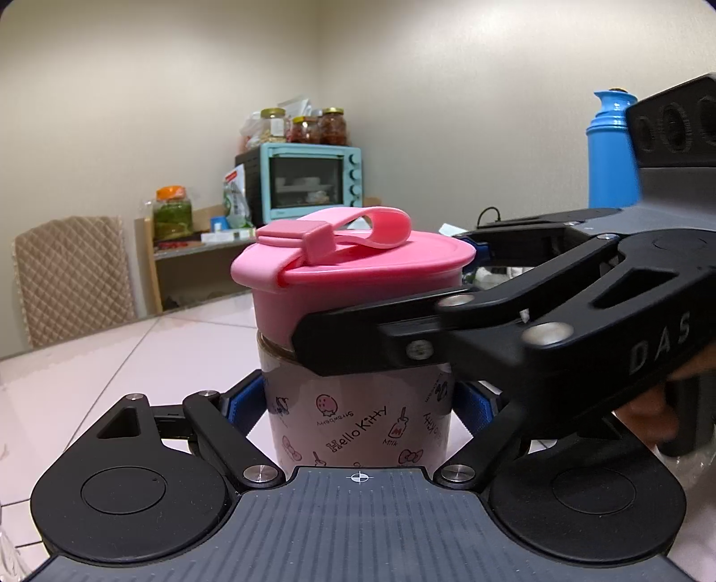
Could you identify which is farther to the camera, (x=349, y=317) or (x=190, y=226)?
(x=190, y=226)

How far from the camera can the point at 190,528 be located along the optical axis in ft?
0.144

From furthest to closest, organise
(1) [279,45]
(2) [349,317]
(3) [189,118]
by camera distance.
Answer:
1. (1) [279,45]
2. (3) [189,118]
3. (2) [349,317]

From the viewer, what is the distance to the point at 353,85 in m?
1.215

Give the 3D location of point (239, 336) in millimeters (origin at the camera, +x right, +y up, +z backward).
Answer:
(-147, -50, -396)

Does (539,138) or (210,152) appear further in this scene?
(210,152)

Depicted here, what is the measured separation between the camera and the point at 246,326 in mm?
431

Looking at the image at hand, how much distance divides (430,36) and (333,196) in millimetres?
739

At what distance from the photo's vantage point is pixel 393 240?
12.3cm

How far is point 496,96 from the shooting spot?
85.1 cm

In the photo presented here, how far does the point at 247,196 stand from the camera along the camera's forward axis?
1128 millimetres

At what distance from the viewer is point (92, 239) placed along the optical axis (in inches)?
31.58

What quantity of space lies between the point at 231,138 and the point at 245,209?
0.357m

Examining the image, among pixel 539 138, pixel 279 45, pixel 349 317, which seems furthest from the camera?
pixel 279 45

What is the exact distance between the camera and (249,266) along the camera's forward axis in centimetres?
9.9

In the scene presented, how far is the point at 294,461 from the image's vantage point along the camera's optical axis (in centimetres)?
11.1

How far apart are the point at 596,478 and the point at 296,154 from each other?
1198 millimetres

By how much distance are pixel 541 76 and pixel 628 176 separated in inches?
26.14

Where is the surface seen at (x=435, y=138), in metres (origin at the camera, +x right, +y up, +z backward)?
(0.264, 0.541, -1.044)

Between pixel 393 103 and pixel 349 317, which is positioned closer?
pixel 349 317

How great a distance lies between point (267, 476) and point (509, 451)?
5.7 centimetres

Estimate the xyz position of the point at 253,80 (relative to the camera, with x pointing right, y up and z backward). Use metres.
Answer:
(-0.440, 0.905, -1.150)

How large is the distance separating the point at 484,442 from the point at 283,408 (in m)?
0.065
